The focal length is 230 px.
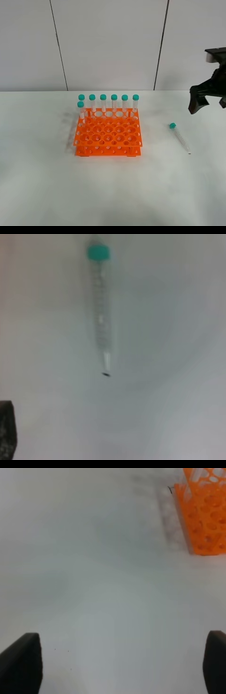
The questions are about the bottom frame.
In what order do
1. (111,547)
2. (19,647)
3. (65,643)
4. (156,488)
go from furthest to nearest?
(156,488)
(111,547)
(65,643)
(19,647)

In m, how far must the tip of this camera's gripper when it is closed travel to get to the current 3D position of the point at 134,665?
0.14

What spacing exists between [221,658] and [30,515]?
0.31 meters

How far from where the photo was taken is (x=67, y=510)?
343mm

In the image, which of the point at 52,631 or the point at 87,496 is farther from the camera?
the point at 87,496

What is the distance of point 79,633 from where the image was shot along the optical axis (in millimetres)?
257

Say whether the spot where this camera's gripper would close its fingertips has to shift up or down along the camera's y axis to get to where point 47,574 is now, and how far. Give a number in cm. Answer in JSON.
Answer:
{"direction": "up", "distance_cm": 4.2}

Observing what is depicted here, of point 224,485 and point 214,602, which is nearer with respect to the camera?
point 214,602

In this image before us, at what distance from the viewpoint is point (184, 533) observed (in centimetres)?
34.6

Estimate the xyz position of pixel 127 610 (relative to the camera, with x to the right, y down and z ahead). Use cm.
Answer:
(1.8, 3.5, 27.6)

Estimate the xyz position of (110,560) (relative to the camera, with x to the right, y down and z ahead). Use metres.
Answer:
(-0.004, -0.027, 0.308)

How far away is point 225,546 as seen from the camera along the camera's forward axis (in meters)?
0.32

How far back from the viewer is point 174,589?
298 millimetres

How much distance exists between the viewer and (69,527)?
0.33 metres

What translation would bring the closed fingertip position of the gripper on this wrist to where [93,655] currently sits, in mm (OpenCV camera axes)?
(-26, 44, 129)

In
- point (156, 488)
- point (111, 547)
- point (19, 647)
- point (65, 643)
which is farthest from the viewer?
point (156, 488)

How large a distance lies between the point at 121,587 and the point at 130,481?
8.06 inches

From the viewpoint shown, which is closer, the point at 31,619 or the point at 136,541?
the point at 31,619

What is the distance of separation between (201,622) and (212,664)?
0.594ft

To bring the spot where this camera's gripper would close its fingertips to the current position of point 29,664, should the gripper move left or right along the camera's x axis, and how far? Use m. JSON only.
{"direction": "left", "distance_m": 0.042}

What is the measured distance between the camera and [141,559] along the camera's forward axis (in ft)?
1.03

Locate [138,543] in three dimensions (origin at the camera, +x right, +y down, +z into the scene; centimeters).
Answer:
(3.6, -5.4, 32.7)

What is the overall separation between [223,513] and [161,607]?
0.16 m

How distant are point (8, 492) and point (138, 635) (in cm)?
28.2

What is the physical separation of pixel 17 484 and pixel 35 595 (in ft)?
0.65

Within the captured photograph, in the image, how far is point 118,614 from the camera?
0.896 feet

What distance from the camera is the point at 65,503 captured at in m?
0.35
